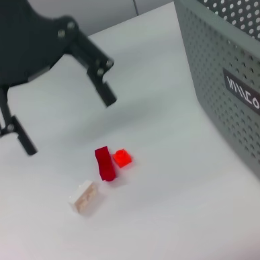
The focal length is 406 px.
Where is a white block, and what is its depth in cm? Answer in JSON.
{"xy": [84, 197], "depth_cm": 40.6}
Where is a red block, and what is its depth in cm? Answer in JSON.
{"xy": [105, 163], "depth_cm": 43.2}
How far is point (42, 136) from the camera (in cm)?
52.9
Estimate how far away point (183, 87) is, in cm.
51.8
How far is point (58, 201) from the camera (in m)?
0.428
